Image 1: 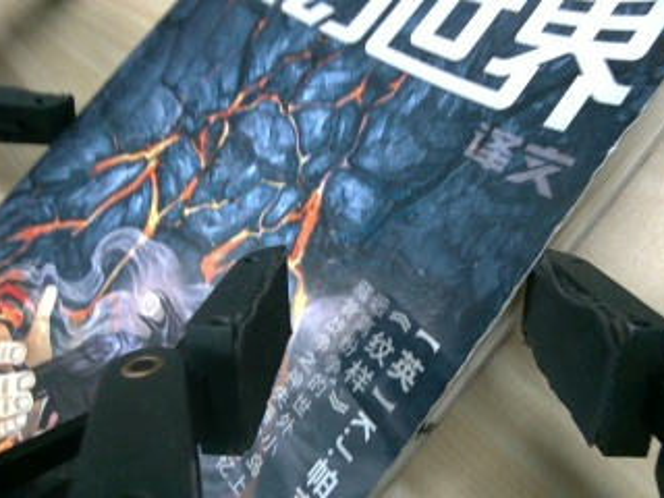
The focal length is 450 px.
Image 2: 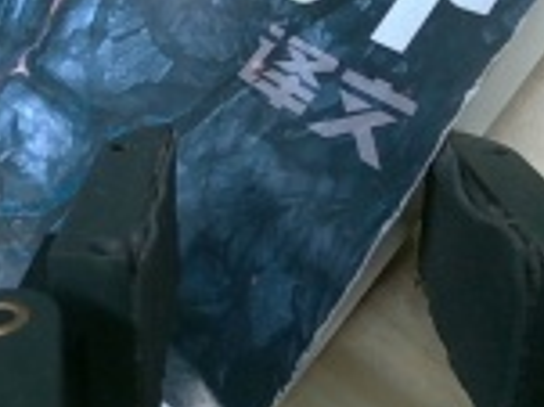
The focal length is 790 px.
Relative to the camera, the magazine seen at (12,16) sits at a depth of 112 mm.
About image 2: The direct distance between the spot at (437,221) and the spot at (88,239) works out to 38 mm.
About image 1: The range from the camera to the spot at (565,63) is 116 mm.
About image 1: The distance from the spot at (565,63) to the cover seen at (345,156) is 66 mm.
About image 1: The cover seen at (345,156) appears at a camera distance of 138 mm.
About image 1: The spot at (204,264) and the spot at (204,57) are 87 mm apart.
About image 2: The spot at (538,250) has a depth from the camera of 70 mm.
